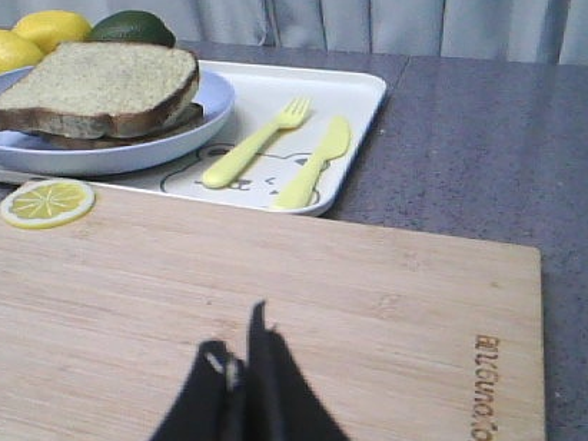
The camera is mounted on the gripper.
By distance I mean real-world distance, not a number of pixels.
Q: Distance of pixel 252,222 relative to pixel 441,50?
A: Approx. 393 mm.
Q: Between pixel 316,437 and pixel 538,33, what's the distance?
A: Approx. 688 mm.
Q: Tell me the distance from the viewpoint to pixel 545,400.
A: Approx. 328 mm.
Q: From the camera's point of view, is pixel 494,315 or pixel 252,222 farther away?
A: Pixel 252,222.
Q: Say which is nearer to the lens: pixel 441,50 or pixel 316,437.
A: Pixel 316,437.
